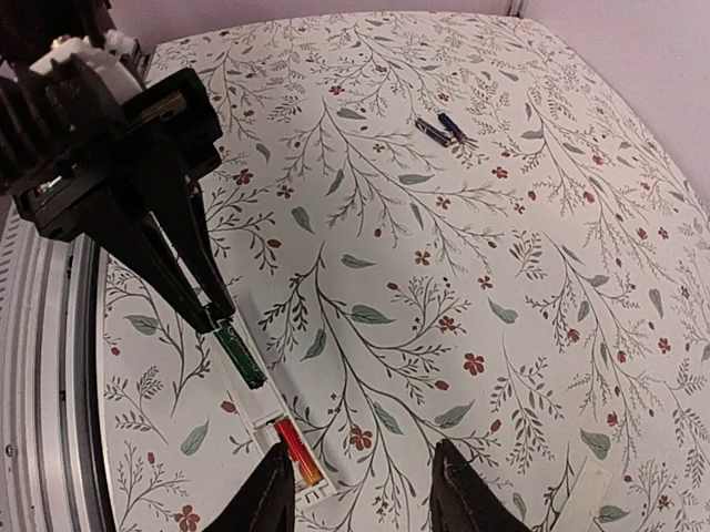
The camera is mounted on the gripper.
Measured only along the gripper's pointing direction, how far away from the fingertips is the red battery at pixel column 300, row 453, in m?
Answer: 0.075 m.
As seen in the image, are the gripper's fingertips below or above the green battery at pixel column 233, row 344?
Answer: Below.
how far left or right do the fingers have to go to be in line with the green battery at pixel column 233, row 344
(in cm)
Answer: Left: 5.6 cm.
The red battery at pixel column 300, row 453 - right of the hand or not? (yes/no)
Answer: No.
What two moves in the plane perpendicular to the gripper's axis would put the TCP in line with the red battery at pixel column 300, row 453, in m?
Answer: Left: 0.035 m, then down: 0.102 m.
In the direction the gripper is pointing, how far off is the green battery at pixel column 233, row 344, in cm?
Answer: 6.7 cm.
